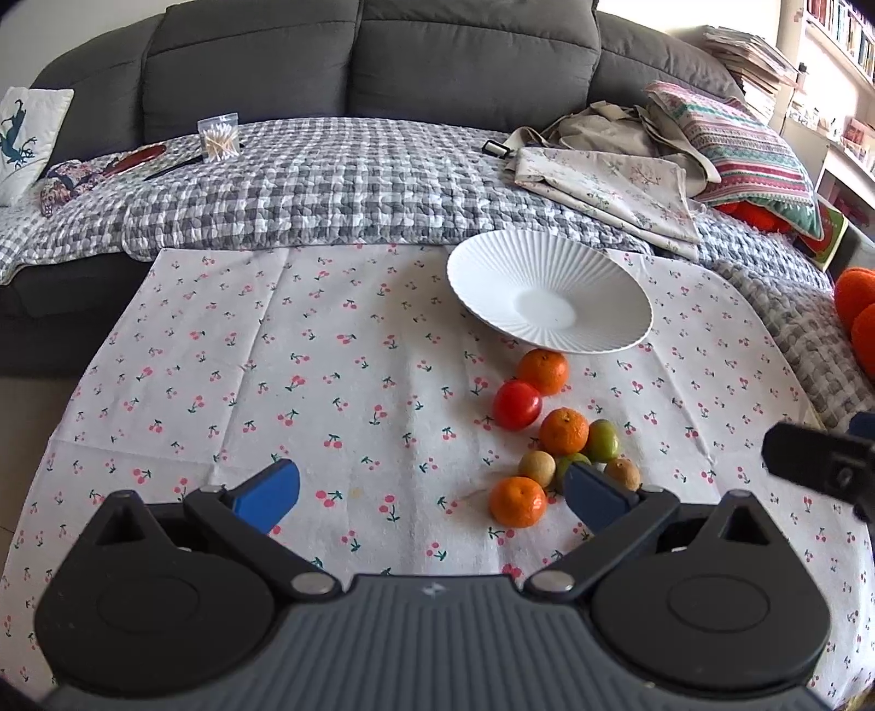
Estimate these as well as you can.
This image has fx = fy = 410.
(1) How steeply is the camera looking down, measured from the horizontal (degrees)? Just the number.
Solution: 45
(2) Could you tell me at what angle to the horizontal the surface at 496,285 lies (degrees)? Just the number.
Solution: 24
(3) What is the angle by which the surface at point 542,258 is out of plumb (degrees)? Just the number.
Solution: 63
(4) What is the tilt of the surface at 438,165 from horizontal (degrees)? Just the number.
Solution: 7
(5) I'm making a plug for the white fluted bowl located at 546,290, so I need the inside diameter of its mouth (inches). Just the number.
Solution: 8
